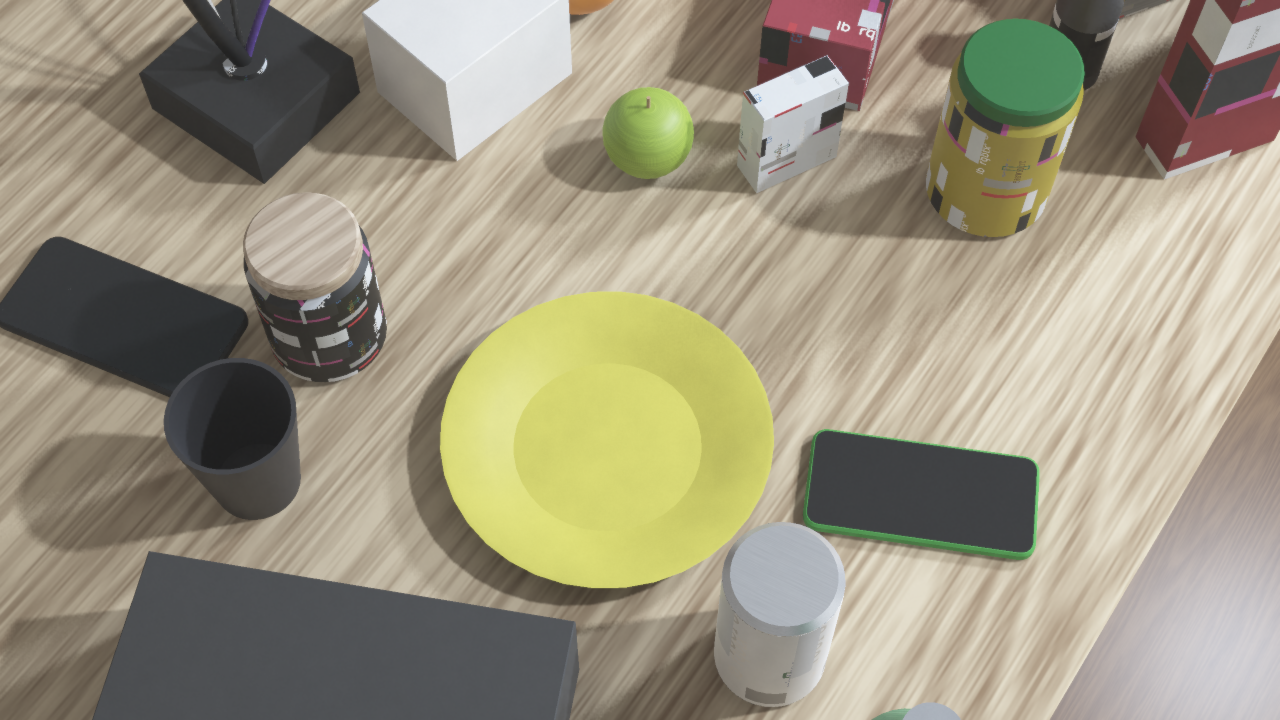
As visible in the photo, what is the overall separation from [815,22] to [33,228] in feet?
1.80

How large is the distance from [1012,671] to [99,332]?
61.4cm

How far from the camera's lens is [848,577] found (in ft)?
3.56

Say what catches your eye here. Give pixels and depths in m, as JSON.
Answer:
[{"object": "plate", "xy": [607, 439], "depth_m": 1.128}, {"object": "box", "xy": [791, 123], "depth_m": 1.175}]

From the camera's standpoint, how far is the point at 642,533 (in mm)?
1093

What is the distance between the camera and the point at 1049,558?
1.09m

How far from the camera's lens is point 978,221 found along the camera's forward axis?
1189 mm

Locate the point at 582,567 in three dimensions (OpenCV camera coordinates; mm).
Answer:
(-34, 124, 1072)

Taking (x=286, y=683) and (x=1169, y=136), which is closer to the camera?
(x=286, y=683)

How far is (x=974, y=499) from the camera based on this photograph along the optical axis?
110.3 centimetres

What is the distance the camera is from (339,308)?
1.08 metres

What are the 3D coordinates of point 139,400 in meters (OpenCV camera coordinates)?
(-0.320, 0.026, 1.146)

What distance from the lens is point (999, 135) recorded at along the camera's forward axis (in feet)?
3.64

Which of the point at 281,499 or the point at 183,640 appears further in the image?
the point at 281,499

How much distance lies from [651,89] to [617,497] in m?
0.28

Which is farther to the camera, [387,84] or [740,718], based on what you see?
[387,84]

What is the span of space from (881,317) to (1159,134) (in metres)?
0.23

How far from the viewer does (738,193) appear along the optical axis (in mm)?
1227
